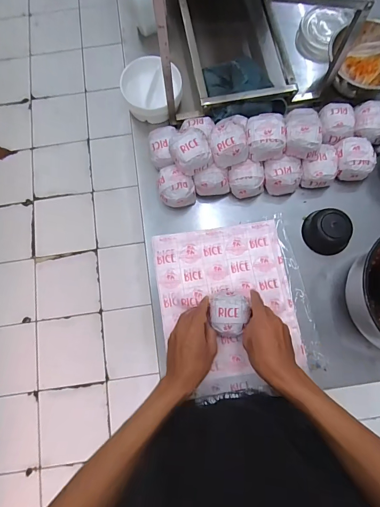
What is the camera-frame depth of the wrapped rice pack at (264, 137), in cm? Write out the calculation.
Opposite edges: (265, 113), (265, 161)
True size across the line of sight ≈ 9.2 cm
Size in pixels = 161 - 113 = 48 px
Focal length ≈ 320 px
Depth = focal length * true size / size in pixels = 320 * 9.2 / 48 = 61.3 cm
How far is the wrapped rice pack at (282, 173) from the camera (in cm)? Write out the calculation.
Opposite edges: (284, 155), (284, 195)
True size across the line of sight ≈ 8.2 cm
Size in pixels = 195 - 155 = 40 px
Depth = focal length * true size / size in pixels = 320 * 8.2 / 40 = 65.6 cm
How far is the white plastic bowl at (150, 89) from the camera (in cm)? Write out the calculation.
Opposite edges: (151, 55), (152, 124)
True size across the line of sight ≈ 15.0 cm
Size in pixels = sqrt((152 - 151)^2 + (124 - 55)^2) = 69 px
Depth = focal length * true size / size in pixels = 320 * 15.0 / 69 = 69.6 cm
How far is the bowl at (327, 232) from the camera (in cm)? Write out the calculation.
Opposite edges: (301, 232), (352, 232)
True size across the line of sight ≈ 10.1 cm
Size in pixels = 352 - 301 = 51 px
Depth = focal length * true size / size in pixels = 320 * 10.1 / 51 = 63.4 cm
